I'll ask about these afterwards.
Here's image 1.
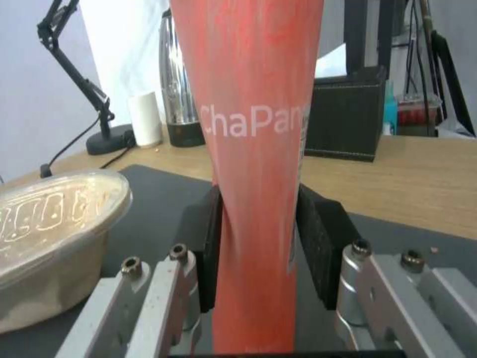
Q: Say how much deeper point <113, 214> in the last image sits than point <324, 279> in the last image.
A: 4.5 inches.
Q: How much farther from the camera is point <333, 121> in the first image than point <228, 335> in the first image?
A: 10.3 inches.
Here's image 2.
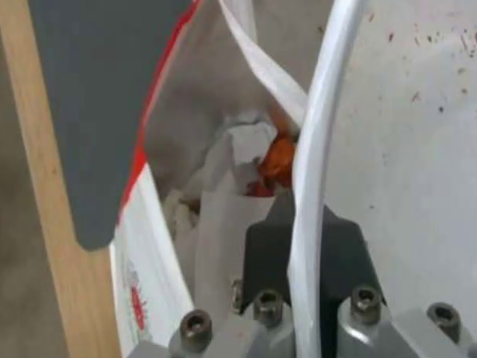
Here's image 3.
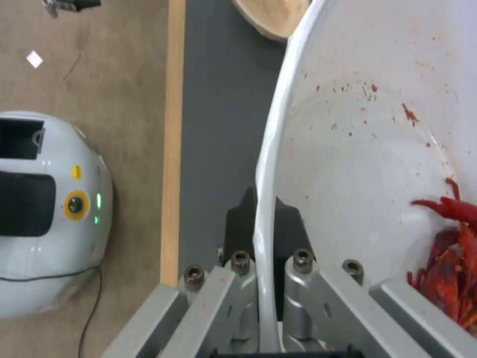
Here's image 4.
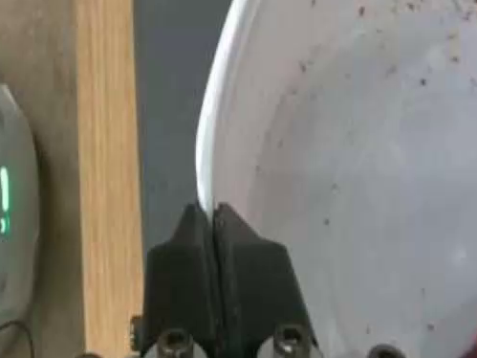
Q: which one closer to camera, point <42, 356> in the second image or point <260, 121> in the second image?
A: Point <260, 121> in the second image.
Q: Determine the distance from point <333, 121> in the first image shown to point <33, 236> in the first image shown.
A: 16.2 inches.
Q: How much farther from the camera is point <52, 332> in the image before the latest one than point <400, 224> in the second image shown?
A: 34.0 inches.
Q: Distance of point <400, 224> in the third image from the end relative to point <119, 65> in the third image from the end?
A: 14.3 inches.
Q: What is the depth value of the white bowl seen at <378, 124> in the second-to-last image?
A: 7.3 inches.
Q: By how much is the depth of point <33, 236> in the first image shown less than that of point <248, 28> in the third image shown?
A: 11.1 inches.
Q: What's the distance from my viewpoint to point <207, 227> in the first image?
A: 3.5 inches.
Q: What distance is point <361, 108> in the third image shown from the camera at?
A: 7.1 inches.
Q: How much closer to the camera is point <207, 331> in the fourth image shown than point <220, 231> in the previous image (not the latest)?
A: 14.1 inches.
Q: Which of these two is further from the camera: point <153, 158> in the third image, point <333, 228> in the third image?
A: Point <153, 158> in the third image.
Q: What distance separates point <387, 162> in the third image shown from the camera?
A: 7.4 inches.
